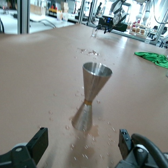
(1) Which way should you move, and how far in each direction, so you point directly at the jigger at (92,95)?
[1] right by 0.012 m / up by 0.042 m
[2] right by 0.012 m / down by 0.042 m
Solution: 1
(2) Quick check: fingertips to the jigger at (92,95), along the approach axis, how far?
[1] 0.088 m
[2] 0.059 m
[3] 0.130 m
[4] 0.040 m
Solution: 2
